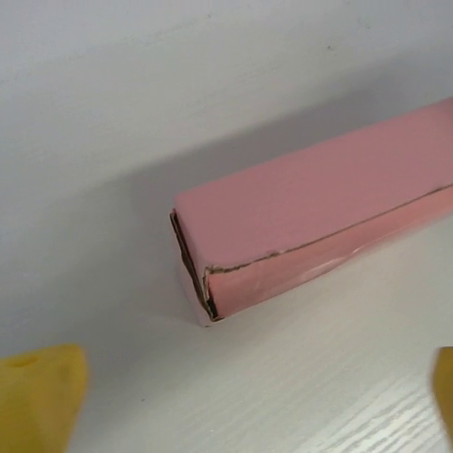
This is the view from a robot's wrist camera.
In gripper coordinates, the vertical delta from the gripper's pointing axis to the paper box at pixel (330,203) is 0.7 inches up.
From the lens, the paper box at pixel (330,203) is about 5.6 inches away.
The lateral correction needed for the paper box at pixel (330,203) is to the right.
